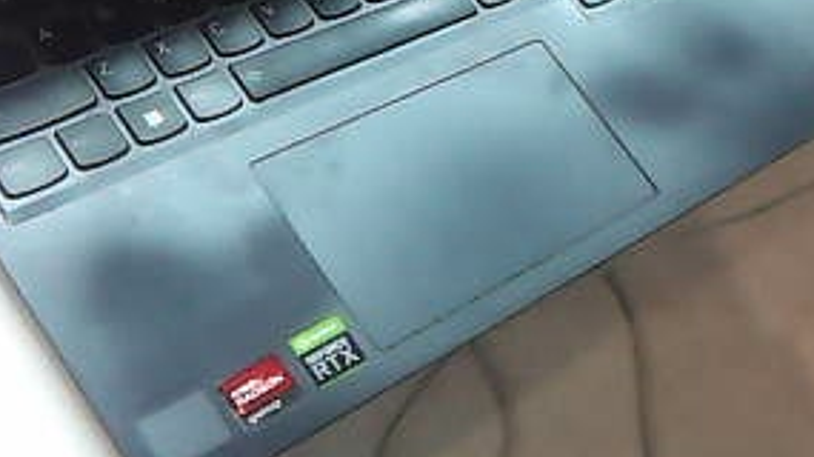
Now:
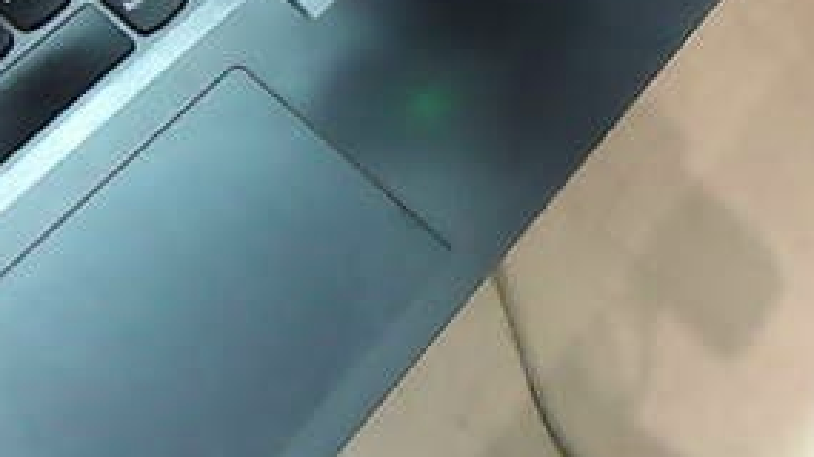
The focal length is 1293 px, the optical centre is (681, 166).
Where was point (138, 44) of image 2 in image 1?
[481, 11]
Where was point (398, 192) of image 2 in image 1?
[628, 145]
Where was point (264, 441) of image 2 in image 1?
[503, 267]
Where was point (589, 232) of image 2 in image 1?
out of view
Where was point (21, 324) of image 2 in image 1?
[368, 145]
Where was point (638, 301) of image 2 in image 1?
out of view
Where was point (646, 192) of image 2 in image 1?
out of view
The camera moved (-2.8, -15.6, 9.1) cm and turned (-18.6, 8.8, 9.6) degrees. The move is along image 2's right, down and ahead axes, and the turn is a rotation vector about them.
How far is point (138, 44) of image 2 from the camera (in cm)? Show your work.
Same point in image 1: (481, 11)
Lens distortion: small
With the camera's turn undone = (481, 11) rotated by (18.6, -8.8, -9.6) degrees = (175, -403)
Shift in y = -403 − 44 = -447 px
Pixels from centre = -403 − 166 = -569 px
Depth = (focal length × move down − pixels from centre × move ahead) / shift = (1293 × (-15.6) − (-569) × 9.1) / (-447) = (-20170.8 − (-5177.9)) / (-447) = -14992.9 / (-447) = 33.5 cm
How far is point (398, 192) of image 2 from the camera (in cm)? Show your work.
Same point in image 1: (628, 145)
Lens distortion: small
With the camera's turn undone = (628, 145) rotated by (18.6, -8.8, -9.6) degrees = (376, -268)
Shift in y = -268 − 192 = -460 px
Pixels from centre = -268 − 166 = -434 px
Depth = (focal length × move down − pixels from centre × move ahead) / shift = (1293 × (-15.6) − (-434) × 9.1) / (-460) = (-20170.8 − (-3949.4)) / (-460) = -16221.4 / (-460) = 35.3 cm
